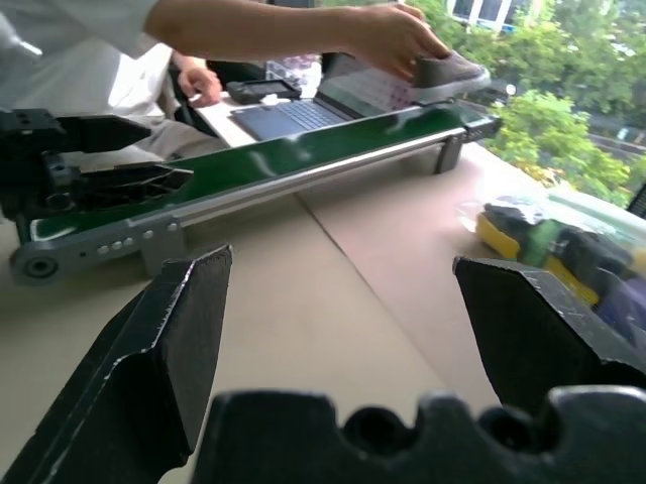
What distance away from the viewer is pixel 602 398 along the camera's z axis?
5.5 cm

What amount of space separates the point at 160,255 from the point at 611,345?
35.6 cm

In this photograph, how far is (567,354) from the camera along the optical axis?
6.4 centimetres

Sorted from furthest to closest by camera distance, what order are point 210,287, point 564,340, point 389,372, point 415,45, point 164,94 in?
point 164,94 → point 415,45 → point 389,372 → point 210,287 → point 564,340

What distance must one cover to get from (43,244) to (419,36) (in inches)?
16.63

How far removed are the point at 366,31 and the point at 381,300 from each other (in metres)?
0.308

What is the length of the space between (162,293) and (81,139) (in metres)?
0.337

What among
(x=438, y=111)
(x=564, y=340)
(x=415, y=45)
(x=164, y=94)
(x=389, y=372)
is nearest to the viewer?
(x=564, y=340)

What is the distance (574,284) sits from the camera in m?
0.382

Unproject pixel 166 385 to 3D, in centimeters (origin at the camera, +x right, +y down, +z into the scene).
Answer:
(-2.3, 2.2, 6.0)

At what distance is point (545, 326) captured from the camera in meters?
0.069

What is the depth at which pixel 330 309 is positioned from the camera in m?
0.377

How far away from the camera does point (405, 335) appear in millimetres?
357

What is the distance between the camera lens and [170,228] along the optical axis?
35.5cm

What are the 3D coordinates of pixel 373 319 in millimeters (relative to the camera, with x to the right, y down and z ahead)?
(51, 73, 370)

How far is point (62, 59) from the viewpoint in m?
0.595

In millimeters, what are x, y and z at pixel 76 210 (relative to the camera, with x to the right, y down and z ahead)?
(-190, -23, 311)

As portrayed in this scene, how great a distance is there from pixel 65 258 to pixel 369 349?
251mm

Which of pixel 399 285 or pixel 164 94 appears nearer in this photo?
pixel 399 285

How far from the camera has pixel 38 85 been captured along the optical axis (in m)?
0.598

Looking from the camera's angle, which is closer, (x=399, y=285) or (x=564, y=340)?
(x=564, y=340)

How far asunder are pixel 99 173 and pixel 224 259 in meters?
0.268
